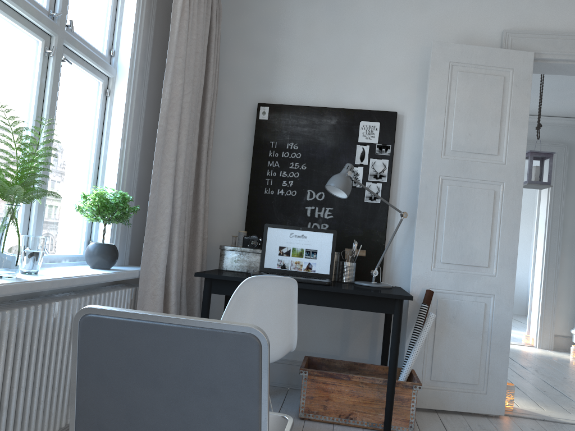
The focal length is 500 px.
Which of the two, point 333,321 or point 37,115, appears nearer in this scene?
point 37,115

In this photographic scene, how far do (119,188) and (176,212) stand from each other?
0.32 m

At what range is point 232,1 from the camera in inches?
140

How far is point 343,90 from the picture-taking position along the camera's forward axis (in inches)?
135

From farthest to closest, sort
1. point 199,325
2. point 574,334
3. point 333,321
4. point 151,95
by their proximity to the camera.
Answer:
point 574,334 → point 333,321 → point 151,95 → point 199,325

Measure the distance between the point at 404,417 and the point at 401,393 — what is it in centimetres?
13

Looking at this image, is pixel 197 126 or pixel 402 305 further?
pixel 197 126

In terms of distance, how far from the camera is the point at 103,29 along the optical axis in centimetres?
260

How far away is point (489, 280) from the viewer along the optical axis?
124 inches

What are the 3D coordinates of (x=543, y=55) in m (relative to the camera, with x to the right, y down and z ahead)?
(1.67, -1.10, 3.24)

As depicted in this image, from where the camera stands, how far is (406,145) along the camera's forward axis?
335 centimetres

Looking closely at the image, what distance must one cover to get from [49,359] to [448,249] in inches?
91.5

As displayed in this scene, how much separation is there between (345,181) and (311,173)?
0.54 m

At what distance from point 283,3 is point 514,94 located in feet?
5.52

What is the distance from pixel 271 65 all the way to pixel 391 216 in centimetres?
135

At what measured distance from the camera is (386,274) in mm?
3328

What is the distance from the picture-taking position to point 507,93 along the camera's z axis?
10.5ft

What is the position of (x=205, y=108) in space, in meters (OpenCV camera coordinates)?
(-0.53, -0.75, 3.21)

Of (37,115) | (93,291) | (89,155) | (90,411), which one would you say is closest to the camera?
(90,411)

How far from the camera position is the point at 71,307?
205 cm

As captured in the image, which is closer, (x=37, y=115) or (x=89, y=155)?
(x=37, y=115)

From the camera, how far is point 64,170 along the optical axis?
237cm

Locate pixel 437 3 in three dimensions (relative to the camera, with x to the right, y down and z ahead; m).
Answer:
(1.01, -1.50, 3.37)
